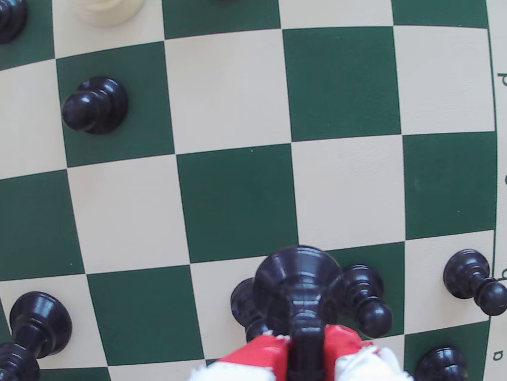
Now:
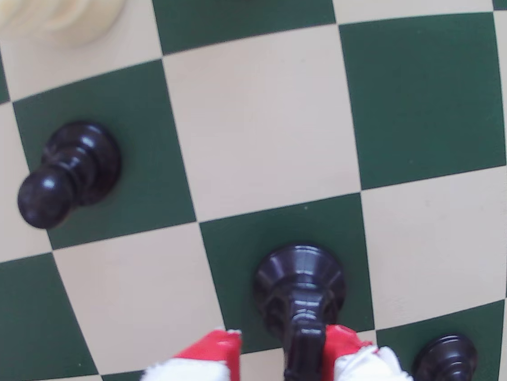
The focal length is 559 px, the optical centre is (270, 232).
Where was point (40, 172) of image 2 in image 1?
[79, 93]
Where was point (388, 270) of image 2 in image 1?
[308, 205]
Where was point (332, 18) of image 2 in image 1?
[278, 25]
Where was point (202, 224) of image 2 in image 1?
[178, 156]
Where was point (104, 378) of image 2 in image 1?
[89, 277]
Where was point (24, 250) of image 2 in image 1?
[45, 167]
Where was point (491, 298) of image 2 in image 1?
[392, 239]
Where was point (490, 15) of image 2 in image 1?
[391, 28]
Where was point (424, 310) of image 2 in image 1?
[337, 241]
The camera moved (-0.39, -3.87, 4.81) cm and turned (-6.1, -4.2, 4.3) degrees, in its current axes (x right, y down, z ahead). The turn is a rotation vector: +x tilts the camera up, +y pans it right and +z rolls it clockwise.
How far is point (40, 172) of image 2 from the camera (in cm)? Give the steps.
Same point in image 1: (79, 93)
Lens distortion: too large to triangulate
Depth: about 9.2 cm
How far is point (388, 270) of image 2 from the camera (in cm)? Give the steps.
Same point in image 1: (308, 205)
Lens distortion: small
Corrected for the turn = (308, 205) rotated by (6.1, 4.2, -4.3) degrees = (346, 140)
Shift in y = 140 - 270 = -130 px
Pixels from centre = 140 - 232 = -92 px
Depth = (focal length * move down - pixels from centre * move ahead) / shift = (559 * (-3.87) - (-92) * 4.81) / (-130) = (-2163.33 - (-442.52)) / (-130) = -1720.81 / (-130) = 13.2 cm
